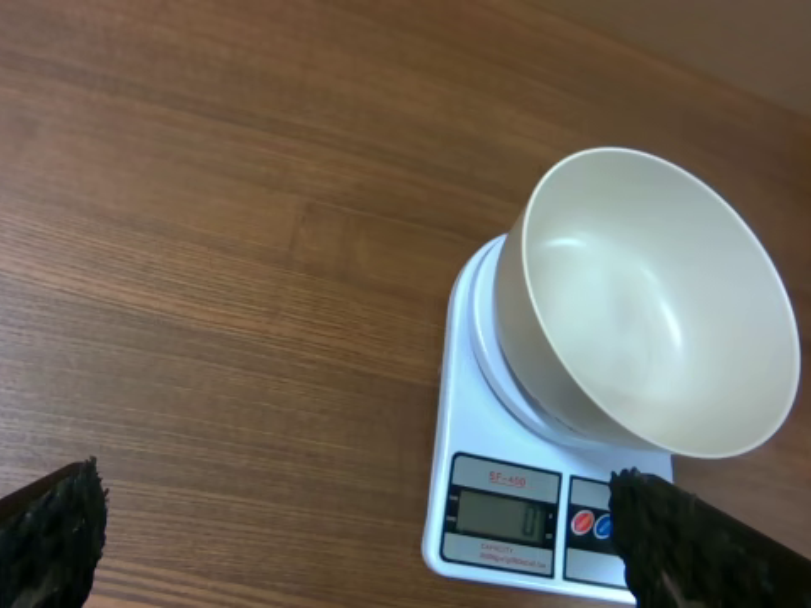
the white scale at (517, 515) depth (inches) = 11.6
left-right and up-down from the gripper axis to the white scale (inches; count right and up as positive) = (3.1, -6.3)
